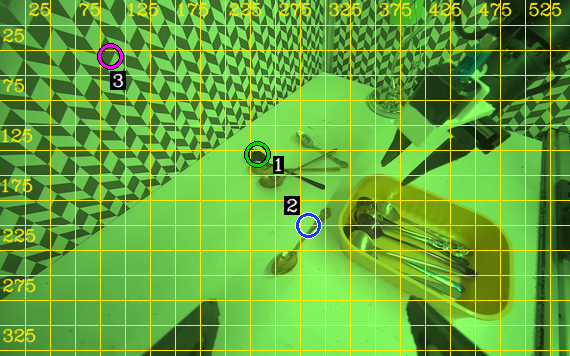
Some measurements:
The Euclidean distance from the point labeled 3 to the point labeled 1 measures 11.7 inches.
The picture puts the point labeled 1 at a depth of 19.5 inches.
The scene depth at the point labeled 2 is 15.5 inches.
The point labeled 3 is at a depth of 13.0 inches.
